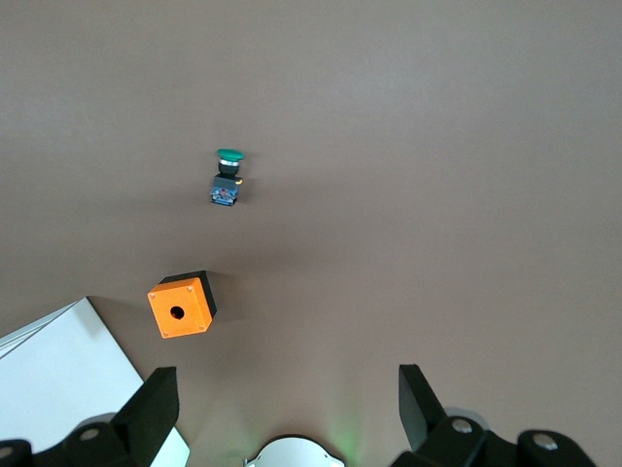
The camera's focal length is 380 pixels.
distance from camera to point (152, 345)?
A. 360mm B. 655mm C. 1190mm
B.
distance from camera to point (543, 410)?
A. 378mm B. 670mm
B.
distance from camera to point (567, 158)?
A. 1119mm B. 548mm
B.
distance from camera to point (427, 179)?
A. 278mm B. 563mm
B.
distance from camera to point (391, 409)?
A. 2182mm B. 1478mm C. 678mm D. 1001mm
C.
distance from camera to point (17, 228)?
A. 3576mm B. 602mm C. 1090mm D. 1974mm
B.
